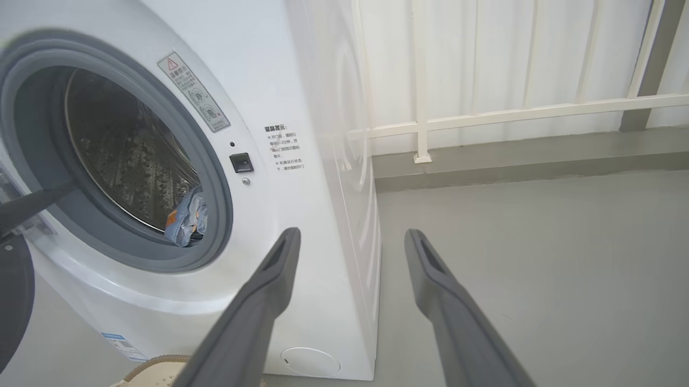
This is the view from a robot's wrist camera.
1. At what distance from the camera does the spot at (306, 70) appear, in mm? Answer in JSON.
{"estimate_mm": 229}
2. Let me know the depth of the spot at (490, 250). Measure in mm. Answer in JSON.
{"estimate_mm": 757}
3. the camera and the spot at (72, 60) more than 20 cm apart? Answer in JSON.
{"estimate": true}
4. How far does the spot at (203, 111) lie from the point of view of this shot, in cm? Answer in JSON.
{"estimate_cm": 27.0}
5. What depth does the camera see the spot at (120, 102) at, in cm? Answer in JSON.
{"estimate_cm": 57.2}
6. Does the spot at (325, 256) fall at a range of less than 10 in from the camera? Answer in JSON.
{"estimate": false}
